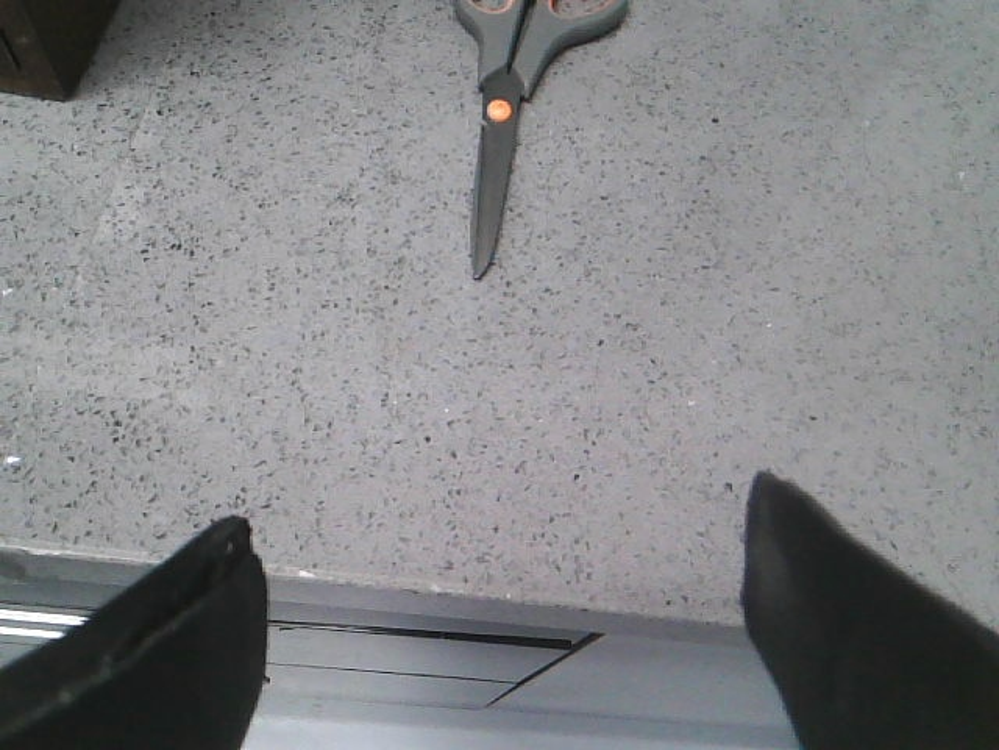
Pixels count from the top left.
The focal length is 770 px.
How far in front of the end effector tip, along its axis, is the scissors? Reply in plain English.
Estimated 0.280 m.
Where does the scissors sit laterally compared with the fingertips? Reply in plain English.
It comes to 0.007 m to the right.
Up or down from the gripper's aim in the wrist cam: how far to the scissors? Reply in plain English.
Shift 0.084 m up to line up.
